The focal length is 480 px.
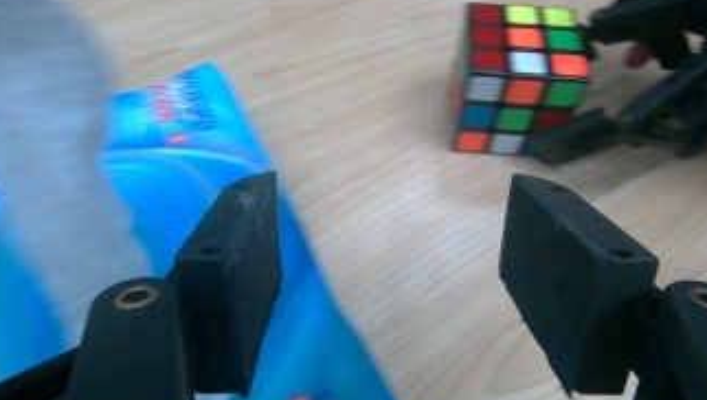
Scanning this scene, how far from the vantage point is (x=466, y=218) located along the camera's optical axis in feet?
0.789

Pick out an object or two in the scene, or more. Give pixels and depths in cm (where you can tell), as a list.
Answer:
- pack (181,139)
- cube (521,73): 21.7 cm

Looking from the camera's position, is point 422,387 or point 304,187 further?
point 304,187

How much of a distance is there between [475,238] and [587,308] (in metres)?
0.162

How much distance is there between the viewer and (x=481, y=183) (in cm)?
25.2

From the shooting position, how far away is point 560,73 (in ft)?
0.712

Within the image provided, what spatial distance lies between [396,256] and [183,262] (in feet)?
0.541

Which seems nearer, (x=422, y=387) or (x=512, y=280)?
(x=512, y=280)

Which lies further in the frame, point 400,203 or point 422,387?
point 400,203

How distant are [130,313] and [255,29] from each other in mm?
299

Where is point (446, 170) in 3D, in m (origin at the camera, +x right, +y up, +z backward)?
(0.050, 0.016, -0.258)

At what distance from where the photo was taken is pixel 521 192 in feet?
0.318

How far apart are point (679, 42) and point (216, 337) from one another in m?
0.285

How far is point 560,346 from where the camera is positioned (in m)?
0.082

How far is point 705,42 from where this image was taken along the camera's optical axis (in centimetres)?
21.0

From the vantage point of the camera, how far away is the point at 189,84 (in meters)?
0.203

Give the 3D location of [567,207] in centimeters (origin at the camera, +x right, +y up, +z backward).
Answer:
(3.9, -0.1, -8.7)

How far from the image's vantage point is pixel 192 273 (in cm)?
7.2
